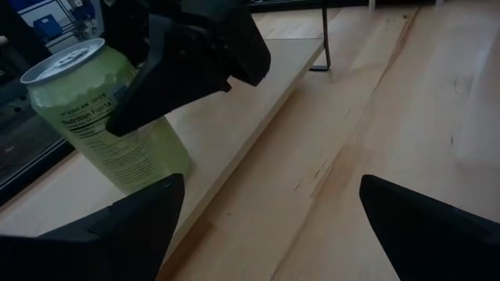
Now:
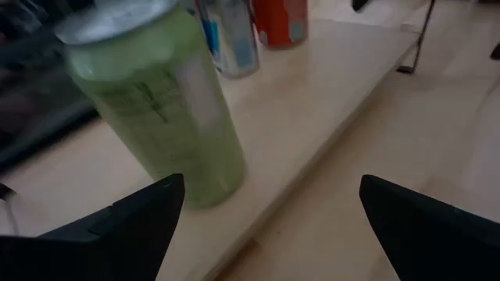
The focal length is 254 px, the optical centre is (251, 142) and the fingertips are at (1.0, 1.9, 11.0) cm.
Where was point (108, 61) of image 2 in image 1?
[58, 91]
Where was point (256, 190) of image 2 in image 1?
[204, 176]
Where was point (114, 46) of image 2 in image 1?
[62, 81]
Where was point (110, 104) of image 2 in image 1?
[64, 122]
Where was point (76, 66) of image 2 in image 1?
[35, 98]
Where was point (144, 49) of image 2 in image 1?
[83, 80]
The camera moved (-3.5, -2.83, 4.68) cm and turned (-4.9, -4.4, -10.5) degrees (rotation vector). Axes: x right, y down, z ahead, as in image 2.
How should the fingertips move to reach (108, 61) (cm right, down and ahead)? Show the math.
Same point in image 1: (58, 91)
Lens distortion: small
Without the rotation = (58, 91) rotated by (4.9, 4.4, 10.5) degrees = (96, 39)
Parallax in y = 39 − 61 = -22 px
Pixels from centre = 39 − 142 = -103 px
Depth = (focal length × move down − pixels from centre × move ahead) / parallax = (254 × (-2.83) − (-103) × 4.68) / (-22) = (-718.82 − (-482.04)) / (-22) = -236.78 / (-22) = 10.8 cm
Right of the camera = (x − centre x) × depth / focal length = (108 − 251) × 10.8 / 254 = -6.1 cm
Down from the camera = (y − centre y) × depth / focal length = (61 − 142) × 10.8 / 254 = -3.4 cm
From the fingertips = (right, down, depth) − fingertips = (-6.1, -3.4, 10.8) − (1.0, 1.9, 11.0) = (-7.1, -5.3, -0.2) cm
If I closed now, would that point be between the fingertips? no
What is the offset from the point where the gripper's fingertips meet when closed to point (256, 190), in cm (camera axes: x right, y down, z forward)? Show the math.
Same point in image 1: (204, 176)
Lens distortion: small
Without the rotation = (204, 176) rotated by (4.9, 4.4, 10.5) degrees = (221, 147)
Parallax in y = 147 − 190 = -43 px
Pixels from centre = 147 − 142 = 5 px
Depth = (focal length × move down − pixels from centre × move ahead) / parallax = (254 × (-2.83) − 5 × 4.68) / (-43) = (-718.82 − 23.4) / (-43) = -742.22 / (-43) = 17.3 cm
Right of the camera = (x − centre x) × depth / focal length = (256 − 251) × 17.3 / 254 = 0.3 cm
Down from the camera = (y − centre y) × depth / focal length = (190 − 142) × 17.3 / 254 = 3.3 cm
From the fingertips = (right, down, depth) − fingertips = (0.3, 3.3, 17.3) − (1.0, 1.9, 11.0) = (-0.7, 1.4, 6.3) cm
If I closed now, would that point be between the fingertips? no
